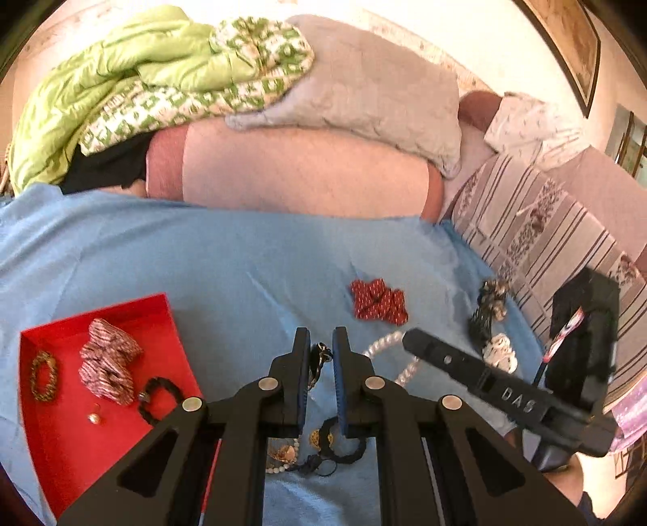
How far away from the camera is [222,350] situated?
10.59 inches

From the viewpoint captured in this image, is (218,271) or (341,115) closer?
(218,271)

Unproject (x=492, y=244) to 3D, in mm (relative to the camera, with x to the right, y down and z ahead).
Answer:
(481, -73, 582)

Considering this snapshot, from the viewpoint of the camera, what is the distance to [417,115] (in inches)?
21.33

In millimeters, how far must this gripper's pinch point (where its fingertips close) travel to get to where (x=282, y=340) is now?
190

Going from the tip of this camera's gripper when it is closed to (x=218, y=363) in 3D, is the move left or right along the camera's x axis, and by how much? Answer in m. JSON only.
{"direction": "left", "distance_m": 0.119}

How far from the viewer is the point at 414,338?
0.169 metres

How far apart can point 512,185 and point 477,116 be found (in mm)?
363

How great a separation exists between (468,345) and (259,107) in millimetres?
622

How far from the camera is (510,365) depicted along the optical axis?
0.326 metres

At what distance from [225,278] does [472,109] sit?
98.9 centimetres

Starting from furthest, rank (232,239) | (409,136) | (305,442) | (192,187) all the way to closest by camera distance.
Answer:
(409,136) > (192,187) > (232,239) > (305,442)

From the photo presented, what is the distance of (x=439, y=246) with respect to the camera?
2.006ft

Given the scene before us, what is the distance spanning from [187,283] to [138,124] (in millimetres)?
364

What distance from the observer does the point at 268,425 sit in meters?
0.067

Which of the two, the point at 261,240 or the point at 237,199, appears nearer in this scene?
the point at 261,240

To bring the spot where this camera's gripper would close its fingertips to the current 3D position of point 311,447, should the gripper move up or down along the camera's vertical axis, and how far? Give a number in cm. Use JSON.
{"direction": "down", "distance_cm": 15.1}

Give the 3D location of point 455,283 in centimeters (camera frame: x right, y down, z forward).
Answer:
(30.4, 3.0, 51.0)

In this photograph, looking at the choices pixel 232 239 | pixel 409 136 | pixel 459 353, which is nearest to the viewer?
pixel 459 353

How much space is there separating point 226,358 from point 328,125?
0.500 metres

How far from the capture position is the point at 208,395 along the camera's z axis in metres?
0.224

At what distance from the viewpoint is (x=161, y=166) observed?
0.418m

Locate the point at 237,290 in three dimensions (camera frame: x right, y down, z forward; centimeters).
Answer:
(-12.0, 2.8, 34.1)

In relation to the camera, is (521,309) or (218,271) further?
(521,309)

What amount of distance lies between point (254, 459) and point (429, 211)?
76.2 cm

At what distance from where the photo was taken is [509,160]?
50.5 centimetres

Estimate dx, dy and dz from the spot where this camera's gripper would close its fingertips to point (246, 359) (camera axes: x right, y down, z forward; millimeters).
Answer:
(-89, 70, 140)
